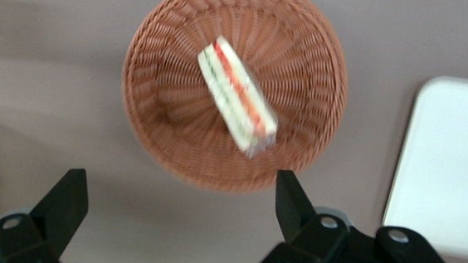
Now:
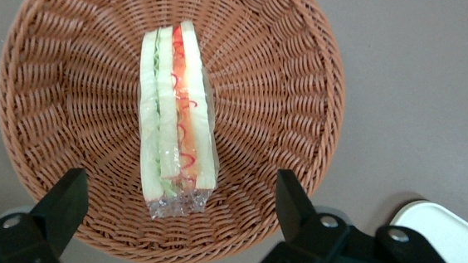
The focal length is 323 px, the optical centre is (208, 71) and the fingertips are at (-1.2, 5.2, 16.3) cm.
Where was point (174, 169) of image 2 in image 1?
[250, 129]
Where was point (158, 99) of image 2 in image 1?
[225, 94]
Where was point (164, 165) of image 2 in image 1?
[244, 129]
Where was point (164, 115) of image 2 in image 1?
[233, 102]
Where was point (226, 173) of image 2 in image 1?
[285, 119]
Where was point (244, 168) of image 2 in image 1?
[295, 110]
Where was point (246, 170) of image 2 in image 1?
[297, 112]
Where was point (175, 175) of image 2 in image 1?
[252, 131]
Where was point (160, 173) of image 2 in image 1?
[244, 134]
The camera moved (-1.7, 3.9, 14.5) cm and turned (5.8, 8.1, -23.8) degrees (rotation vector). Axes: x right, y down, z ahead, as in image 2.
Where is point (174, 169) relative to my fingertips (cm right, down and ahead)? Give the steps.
Same point in image 1: (250, 129)
Lens distortion: small
With the camera's turn undone = (250, 129) rotated by (-5.8, -8.1, 23.8) degrees = (172, 165)
Shift in y = 165 - 169 = -4 px, too small to triangulate
Depth by eye ≈ 20.7 cm
Right of the camera = (x - centre x) · depth / focal length = (174 - 208) · 20.7 / 323 = -2.2 cm
Down from the camera = (y - centre y) · depth / focal length = (169 - 71) · 20.7 / 323 = 6.3 cm
Offset = (right, down, depth) - fingertips = (-2.2, 6.3, 20.7) - (-1.2, 5.2, 16.3) = (-1.0, 1.1, 4.4) cm
Between the fingers? no
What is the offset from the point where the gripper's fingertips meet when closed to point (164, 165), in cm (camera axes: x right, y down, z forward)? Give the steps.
Same point in image 1: (244, 129)
Lens distortion: small
With the camera's turn undone = (244, 129) rotated by (-5.8, -8.1, 23.8) degrees = (166, 163)
Shift in x = 166 - 164 = 2 px, too small to triangulate
Depth by eye ≈ 20.7 cm
Right of the camera = (x - centre x) · depth / focal length = (164 - 208) · 20.7 / 323 = -2.8 cm
Down from the camera = (y - centre y) · depth / focal length = (165 - 71) · 20.7 / 323 = 6.0 cm
Offset = (right, down, depth) - fingertips = (-2.8, 6.0, 20.7) - (-1.2, 5.2, 16.3) = (-1.6, 0.8, 4.4) cm
Between the fingers? no
